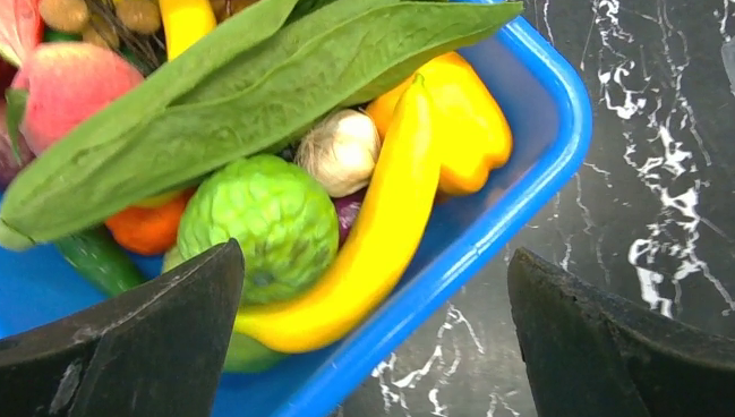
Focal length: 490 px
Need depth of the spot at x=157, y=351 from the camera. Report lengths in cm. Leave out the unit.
9.6

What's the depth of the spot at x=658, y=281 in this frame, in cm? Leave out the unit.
35.9

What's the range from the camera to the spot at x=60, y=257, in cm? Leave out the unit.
30.1

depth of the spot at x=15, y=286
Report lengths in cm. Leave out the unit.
26.1

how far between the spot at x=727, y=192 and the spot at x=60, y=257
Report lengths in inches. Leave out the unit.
18.4

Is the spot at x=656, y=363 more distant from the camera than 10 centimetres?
no

